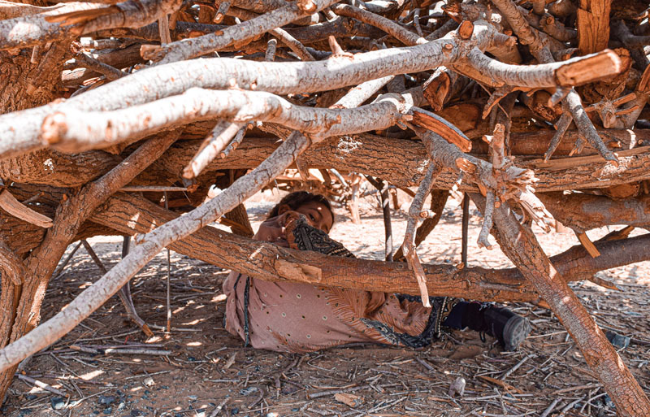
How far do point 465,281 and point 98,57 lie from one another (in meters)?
2.72

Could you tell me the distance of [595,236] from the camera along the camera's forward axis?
7.83 m

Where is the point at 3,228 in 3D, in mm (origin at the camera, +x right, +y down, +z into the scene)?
(-1974, 120, 2854)

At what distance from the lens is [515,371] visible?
3.21 m

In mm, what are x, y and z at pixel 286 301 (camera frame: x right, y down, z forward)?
(-303, 728, 3650)

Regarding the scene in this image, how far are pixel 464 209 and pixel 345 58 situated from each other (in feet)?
11.7

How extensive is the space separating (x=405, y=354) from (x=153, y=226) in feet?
6.71

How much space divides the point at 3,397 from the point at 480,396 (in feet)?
9.51

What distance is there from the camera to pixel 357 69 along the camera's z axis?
152cm

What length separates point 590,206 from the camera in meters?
2.87

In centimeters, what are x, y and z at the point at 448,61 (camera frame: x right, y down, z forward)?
(48, -58, 183)

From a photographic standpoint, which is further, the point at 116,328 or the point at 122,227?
the point at 116,328

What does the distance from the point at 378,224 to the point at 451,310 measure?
603 centimetres

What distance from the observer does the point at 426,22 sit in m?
3.32

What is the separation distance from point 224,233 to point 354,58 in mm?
1864

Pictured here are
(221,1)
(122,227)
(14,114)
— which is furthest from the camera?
(122,227)

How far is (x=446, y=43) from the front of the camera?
1.79 m

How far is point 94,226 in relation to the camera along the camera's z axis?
3.42m

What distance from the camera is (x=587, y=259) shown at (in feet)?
9.48

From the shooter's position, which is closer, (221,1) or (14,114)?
(14,114)

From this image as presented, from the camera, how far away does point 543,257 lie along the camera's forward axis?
2344 millimetres

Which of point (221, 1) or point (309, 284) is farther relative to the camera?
point (309, 284)

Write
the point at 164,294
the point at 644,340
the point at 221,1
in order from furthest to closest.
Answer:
the point at 164,294 → the point at 644,340 → the point at 221,1
